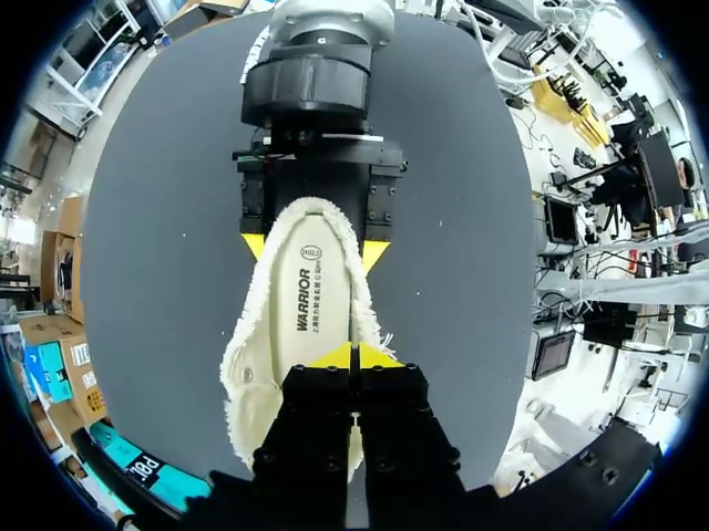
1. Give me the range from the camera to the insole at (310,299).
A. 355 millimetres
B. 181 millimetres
B
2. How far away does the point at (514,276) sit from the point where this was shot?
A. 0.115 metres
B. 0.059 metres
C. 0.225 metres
C
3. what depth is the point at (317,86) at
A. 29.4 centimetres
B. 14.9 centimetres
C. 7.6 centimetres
C
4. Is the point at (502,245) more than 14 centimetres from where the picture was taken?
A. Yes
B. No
A
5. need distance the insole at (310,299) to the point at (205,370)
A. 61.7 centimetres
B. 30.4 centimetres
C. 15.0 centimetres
C
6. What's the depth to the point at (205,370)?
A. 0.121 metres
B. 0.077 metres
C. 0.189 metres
C
